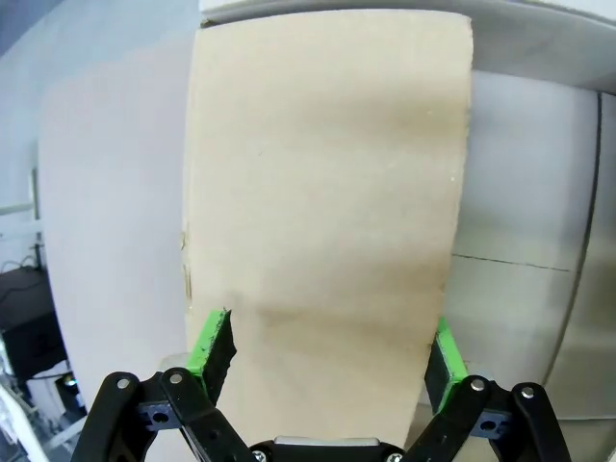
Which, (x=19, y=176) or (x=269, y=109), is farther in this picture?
(x=19, y=176)

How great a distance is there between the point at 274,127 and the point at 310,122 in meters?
0.015

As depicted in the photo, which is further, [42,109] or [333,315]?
[42,109]

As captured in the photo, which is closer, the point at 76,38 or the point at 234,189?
the point at 234,189

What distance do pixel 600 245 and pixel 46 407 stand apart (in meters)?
3.704

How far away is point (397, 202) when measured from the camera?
118 mm

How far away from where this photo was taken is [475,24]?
122 millimetres

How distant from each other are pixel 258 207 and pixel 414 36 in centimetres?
8.9

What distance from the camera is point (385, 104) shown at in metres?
0.113

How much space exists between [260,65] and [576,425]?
0.335 meters

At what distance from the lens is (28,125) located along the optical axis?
1.644 metres

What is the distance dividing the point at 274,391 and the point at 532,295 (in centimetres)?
17.7

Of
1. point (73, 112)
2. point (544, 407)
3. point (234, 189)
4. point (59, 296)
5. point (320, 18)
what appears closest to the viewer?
point (544, 407)

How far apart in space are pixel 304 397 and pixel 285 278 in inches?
2.26

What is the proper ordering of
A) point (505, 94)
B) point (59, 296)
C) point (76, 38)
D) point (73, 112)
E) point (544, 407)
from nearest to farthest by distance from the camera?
1. point (544, 407)
2. point (505, 94)
3. point (73, 112)
4. point (59, 296)
5. point (76, 38)

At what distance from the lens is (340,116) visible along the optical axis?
120 mm

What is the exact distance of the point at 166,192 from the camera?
11.79 inches

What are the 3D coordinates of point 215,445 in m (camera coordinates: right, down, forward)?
(-0.022, 0.049, 0.069)

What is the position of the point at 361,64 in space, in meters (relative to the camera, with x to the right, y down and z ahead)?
(0.019, -0.061, 0.113)

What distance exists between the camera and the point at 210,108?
0.141 m

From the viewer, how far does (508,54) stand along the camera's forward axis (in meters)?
0.148

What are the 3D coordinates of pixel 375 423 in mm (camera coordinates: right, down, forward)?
(29, 81, 133)

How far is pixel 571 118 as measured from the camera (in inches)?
6.71
